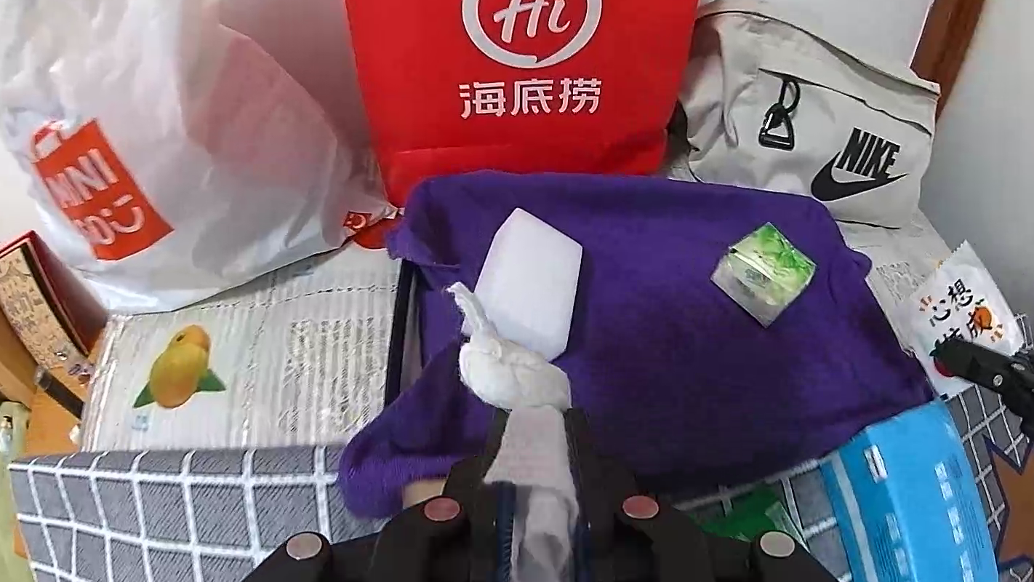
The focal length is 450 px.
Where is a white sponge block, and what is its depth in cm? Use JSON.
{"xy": [534, 280], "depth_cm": 24.1}
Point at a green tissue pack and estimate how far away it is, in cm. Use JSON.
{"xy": [763, 273], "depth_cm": 26.6}
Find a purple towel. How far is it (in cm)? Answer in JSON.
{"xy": [675, 327], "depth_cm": 27.5}
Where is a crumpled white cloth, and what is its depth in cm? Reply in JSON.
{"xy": [508, 371], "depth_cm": 12.5}
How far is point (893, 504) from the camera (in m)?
0.157
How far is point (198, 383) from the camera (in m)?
0.231
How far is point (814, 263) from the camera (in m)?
0.293
